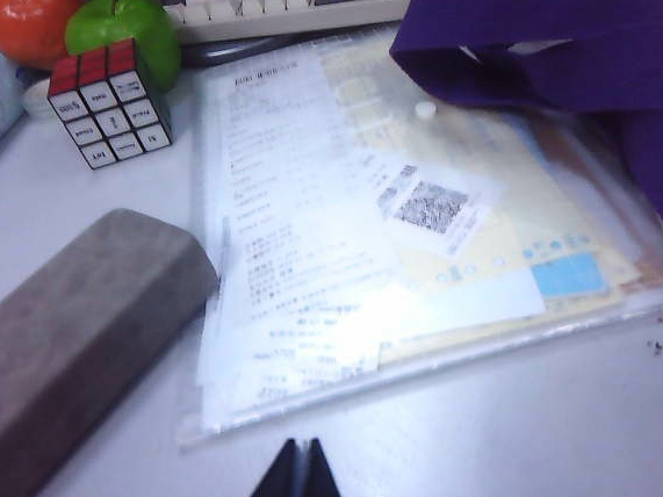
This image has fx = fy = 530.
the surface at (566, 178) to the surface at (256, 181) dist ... 16.6 cm.
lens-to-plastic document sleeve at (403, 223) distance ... 25.1 cm.
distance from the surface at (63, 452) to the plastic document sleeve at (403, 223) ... 17.1 cm.
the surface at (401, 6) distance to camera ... 39.0 cm.
